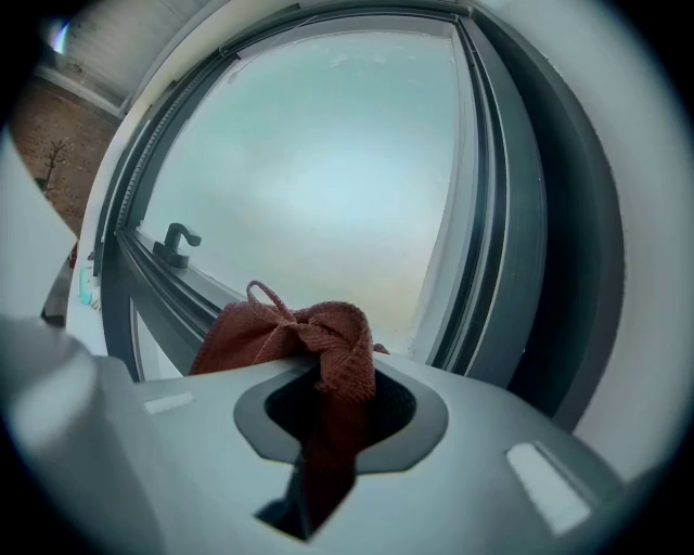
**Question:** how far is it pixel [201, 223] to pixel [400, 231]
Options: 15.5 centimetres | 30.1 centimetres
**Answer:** 30.1 centimetres

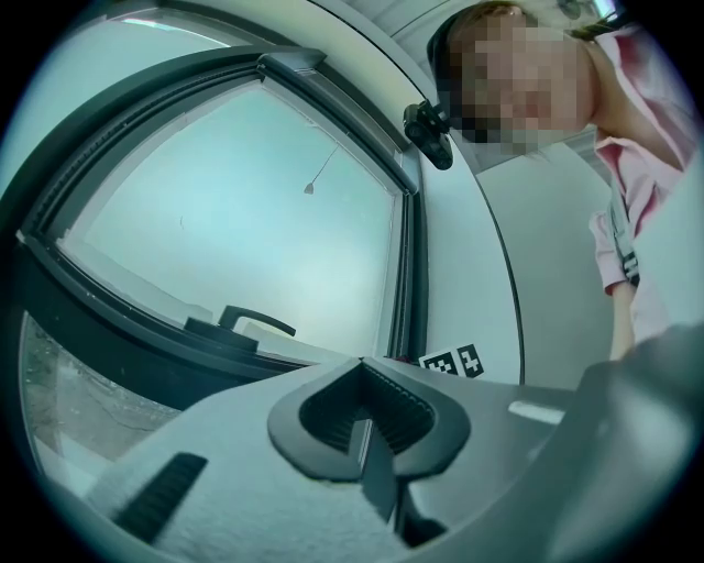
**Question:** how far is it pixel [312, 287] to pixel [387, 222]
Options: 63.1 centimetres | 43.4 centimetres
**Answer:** 43.4 centimetres

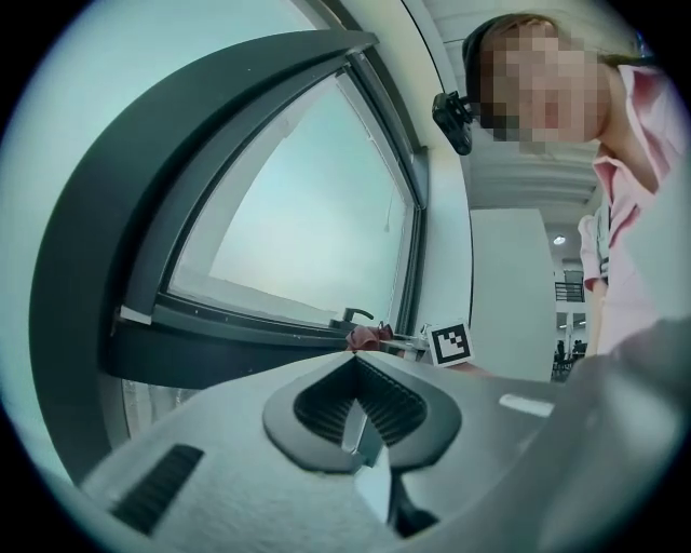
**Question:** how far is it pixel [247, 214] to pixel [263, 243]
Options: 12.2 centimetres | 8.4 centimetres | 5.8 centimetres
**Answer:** 5.8 centimetres

